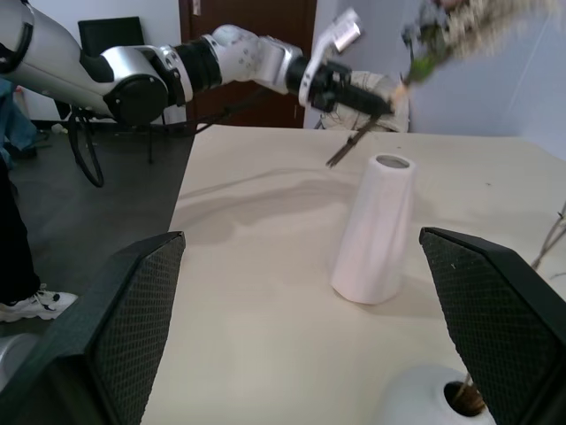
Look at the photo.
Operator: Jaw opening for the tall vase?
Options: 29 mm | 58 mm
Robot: 58 mm
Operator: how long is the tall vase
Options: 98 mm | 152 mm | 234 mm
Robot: 152 mm
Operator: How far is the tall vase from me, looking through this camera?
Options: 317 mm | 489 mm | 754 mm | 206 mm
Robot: 317 mm
